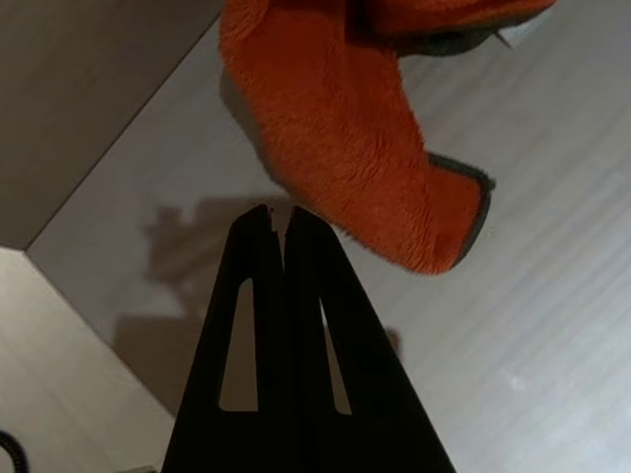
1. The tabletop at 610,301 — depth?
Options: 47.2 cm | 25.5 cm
25.5 cm
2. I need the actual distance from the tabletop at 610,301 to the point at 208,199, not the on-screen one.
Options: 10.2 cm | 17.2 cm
17.2 cm
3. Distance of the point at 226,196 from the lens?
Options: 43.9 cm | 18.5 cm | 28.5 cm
28.5 cm
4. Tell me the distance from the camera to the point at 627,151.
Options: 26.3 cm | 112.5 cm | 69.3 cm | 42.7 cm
26.3 cm
